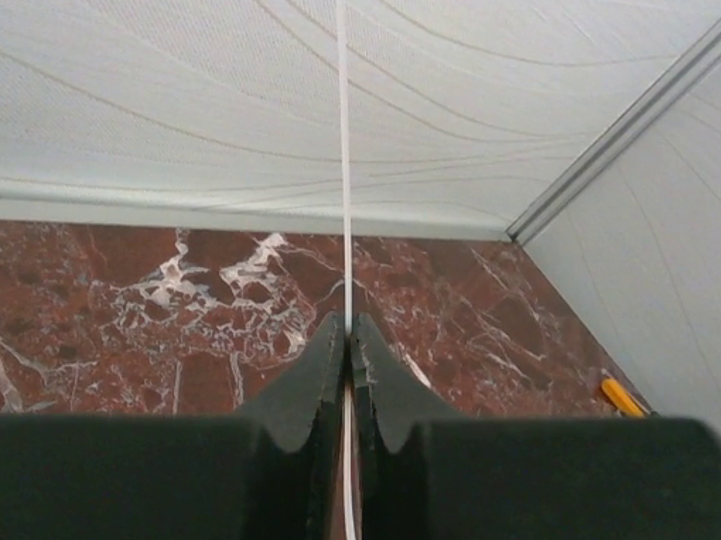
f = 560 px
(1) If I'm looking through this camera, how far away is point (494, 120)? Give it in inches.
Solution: 22.5 in.
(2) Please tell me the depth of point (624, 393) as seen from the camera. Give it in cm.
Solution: 62.1 cm.
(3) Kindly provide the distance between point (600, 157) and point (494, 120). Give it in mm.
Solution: 266 mm.
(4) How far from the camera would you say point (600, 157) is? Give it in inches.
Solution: 29.8 in.
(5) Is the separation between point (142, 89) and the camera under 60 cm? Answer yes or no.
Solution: Yes.
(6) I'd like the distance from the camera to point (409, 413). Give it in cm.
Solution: 8.2 cm.
